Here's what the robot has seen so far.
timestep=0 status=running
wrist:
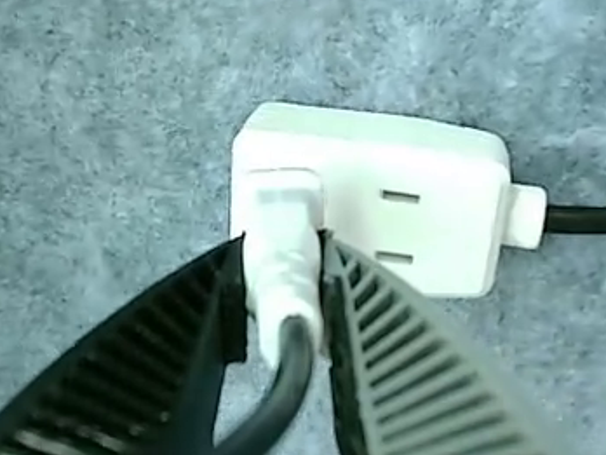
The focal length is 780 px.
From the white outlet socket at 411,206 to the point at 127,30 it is 6.2 cm.
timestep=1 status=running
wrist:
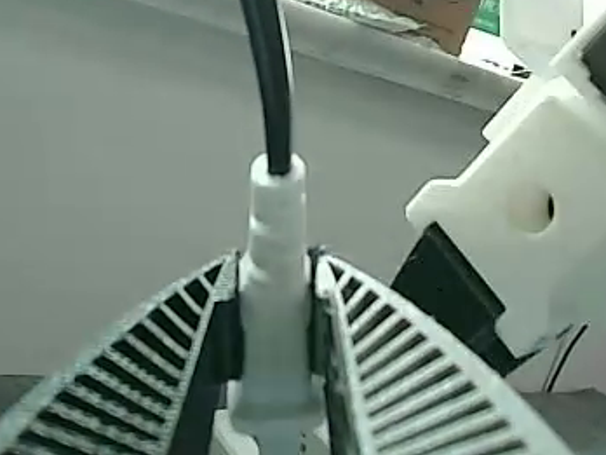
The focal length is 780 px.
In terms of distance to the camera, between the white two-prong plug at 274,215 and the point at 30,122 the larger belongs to the point at 30,122.
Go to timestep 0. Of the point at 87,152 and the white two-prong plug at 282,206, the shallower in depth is the white two-prong plug at 282,206.
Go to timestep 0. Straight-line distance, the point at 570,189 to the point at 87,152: 9.3 cm.
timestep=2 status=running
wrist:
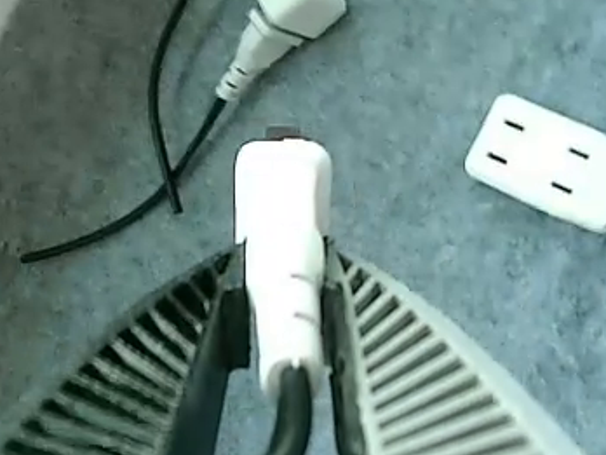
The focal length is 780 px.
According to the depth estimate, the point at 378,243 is 29.1 cm from the camera.
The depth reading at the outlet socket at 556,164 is 24.5 cm.
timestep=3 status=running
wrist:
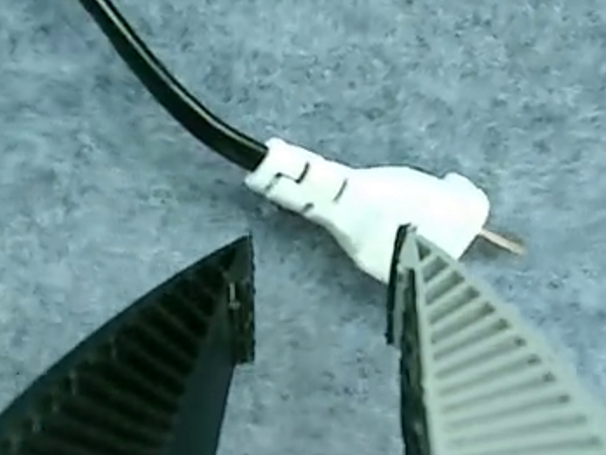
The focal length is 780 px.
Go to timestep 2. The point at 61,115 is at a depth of 35.9 cm.
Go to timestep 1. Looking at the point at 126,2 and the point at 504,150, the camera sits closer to the point at 504,150.
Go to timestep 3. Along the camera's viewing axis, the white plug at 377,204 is 13.1 cm out.
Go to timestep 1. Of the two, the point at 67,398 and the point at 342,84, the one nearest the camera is the point at 67,398.
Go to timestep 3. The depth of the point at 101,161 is 13.8 cm.
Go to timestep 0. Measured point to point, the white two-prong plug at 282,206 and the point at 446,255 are 3.3 cm apart.
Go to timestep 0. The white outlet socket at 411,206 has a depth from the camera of 13.8 cm.
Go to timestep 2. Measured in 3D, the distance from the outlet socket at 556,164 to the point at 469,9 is 7.0 cm.
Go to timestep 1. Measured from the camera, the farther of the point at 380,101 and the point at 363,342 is the point at 380,101.
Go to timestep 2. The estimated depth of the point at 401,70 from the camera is 28.8 cm.
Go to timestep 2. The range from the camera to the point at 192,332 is 11.3 cm.
